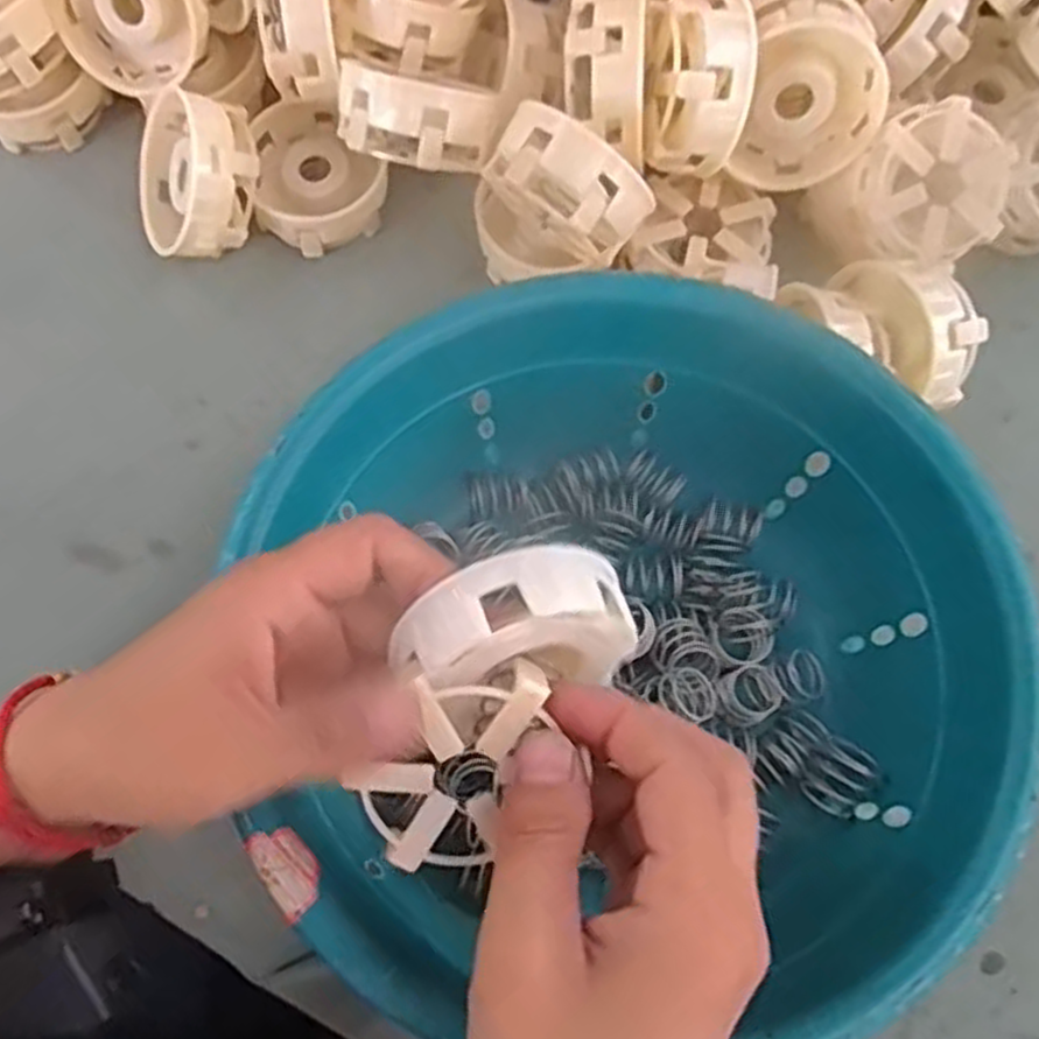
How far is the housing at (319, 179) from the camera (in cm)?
42.3
